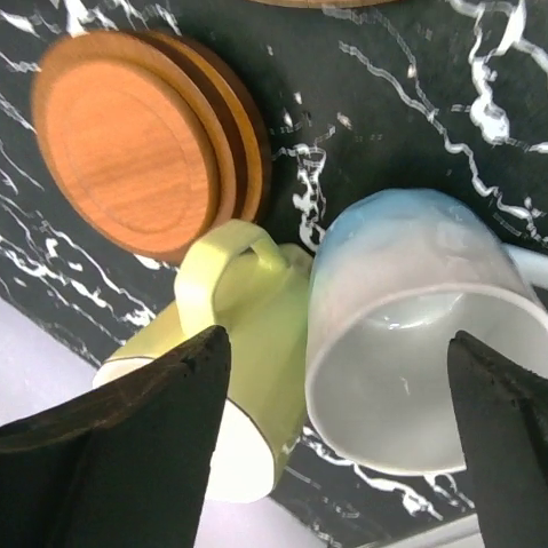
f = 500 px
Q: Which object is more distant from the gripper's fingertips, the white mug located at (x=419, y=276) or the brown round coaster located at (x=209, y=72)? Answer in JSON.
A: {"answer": "brown round coaster"}
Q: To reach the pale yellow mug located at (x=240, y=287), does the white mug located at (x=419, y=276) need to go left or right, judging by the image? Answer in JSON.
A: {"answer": "left"}
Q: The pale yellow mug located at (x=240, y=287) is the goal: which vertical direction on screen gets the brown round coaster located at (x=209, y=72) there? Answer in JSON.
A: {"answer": "down"}
